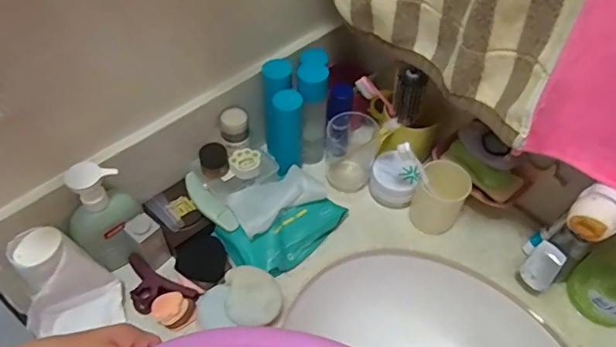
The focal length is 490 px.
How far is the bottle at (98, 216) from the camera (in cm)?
59.8
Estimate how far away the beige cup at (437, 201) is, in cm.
67.2
